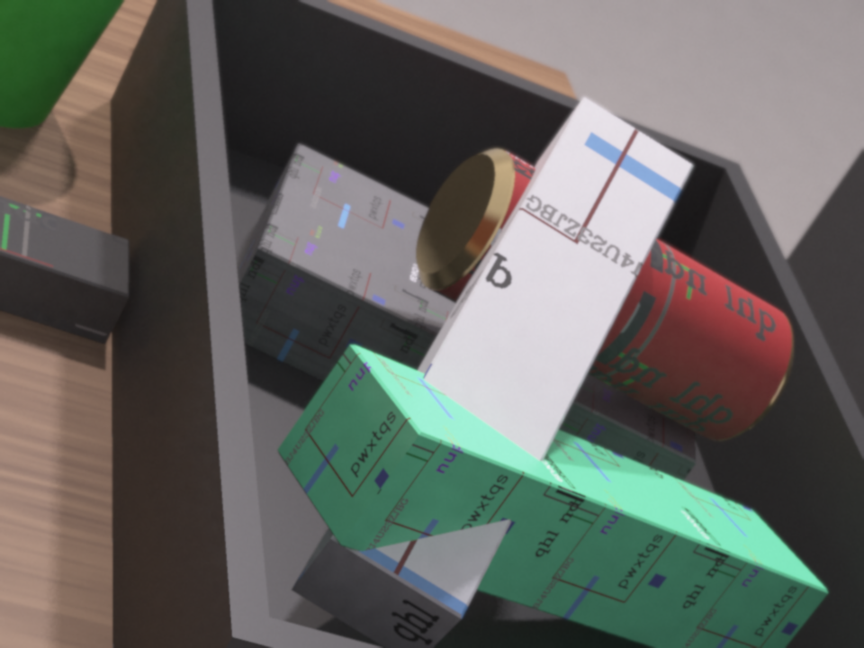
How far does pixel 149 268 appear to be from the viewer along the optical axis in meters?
0.666

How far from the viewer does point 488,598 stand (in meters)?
0.664

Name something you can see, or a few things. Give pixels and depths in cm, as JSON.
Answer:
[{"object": "box", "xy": [516, 357], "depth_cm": 60.6}]

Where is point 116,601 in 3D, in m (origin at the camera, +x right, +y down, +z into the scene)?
(-0.090, 0.080, 0.578)

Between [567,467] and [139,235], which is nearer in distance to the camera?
[567,467]

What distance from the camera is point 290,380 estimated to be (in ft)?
2.335

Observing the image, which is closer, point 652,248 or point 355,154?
point 652,248

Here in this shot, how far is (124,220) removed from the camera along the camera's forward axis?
2.376 ft

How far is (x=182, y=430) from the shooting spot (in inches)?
22.48

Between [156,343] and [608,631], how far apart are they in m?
0.167

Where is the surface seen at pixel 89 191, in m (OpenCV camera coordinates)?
(-0.128, -0.050, 0.755)

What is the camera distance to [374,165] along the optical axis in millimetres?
840

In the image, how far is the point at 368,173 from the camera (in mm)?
842

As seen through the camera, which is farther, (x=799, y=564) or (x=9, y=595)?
(x=799, y=564)

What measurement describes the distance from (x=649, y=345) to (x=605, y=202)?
2.59 inches

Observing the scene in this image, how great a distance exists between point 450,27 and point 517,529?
2.267 meters

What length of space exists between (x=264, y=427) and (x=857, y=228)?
0.550 m

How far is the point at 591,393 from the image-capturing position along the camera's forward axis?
2.375ft
